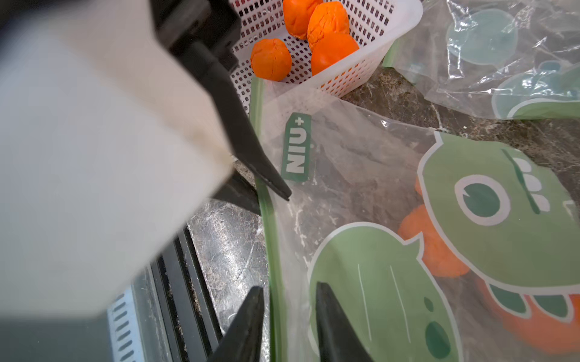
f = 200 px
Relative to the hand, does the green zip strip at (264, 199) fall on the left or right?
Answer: Left.
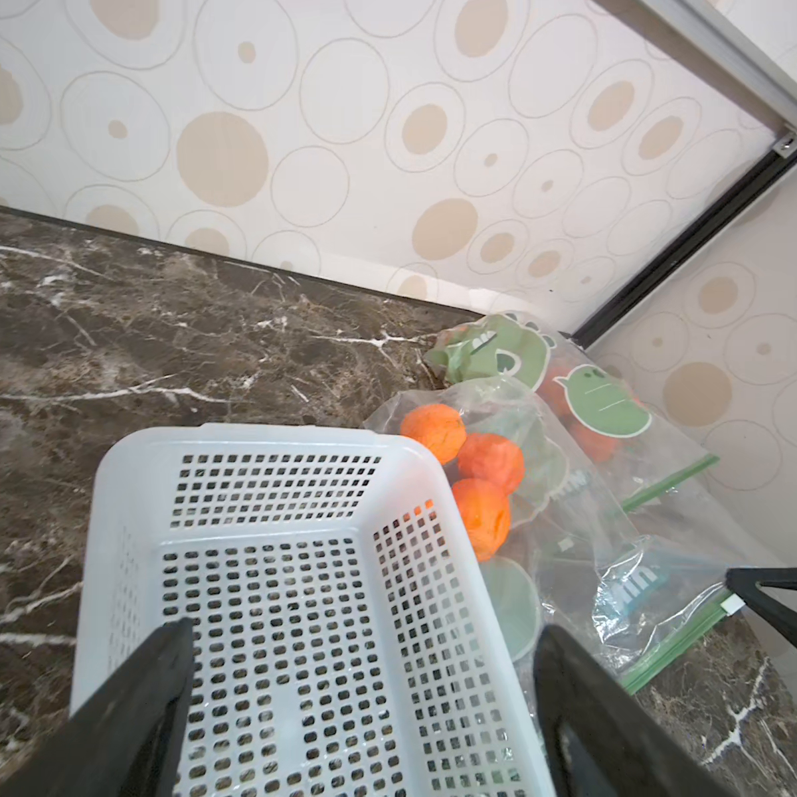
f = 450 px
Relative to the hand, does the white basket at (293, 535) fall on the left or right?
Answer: Left.
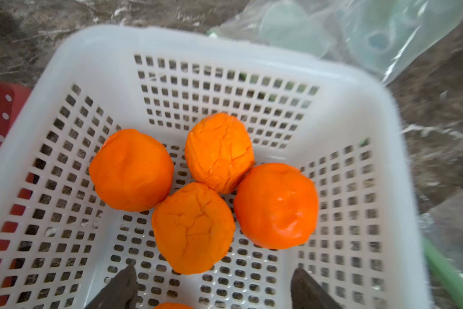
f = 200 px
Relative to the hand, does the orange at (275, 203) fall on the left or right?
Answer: Right.
